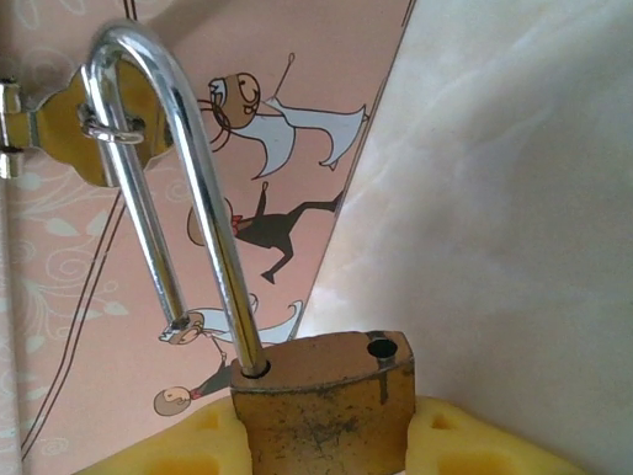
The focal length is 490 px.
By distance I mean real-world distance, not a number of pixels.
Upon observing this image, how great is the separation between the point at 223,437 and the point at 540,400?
0.05 meters

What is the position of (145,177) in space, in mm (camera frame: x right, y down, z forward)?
(-31, -11, 89)

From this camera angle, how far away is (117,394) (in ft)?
0.39

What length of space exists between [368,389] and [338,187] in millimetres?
54

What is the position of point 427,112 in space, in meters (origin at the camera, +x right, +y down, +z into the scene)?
(0.022, -0.024, 0.095)

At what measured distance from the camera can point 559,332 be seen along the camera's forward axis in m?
0.07

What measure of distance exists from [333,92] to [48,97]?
0.05 m

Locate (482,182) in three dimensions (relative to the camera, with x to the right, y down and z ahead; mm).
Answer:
(29, -10, 85)

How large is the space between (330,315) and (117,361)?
0.175 feet

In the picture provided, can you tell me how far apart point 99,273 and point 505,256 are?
3.06 inches

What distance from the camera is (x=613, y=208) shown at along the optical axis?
0.07 m

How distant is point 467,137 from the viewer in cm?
8.7

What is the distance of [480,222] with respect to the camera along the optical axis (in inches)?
3.35

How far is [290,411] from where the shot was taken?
7.5 cm

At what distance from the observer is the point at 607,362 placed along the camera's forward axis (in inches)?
2.64

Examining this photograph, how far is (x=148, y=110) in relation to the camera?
79mm

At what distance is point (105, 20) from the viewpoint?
73 millimetres

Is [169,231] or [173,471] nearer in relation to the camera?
[173,471]

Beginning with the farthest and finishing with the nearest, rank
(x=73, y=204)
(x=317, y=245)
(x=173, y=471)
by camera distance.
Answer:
1. (x=317, y=245)
2. (x=73, y=204)
3. (x=173, y=471)

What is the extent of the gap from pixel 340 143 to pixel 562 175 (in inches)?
1.93

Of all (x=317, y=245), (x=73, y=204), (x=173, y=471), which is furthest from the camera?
(x=317, y=245)

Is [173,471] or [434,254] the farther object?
[434,254]
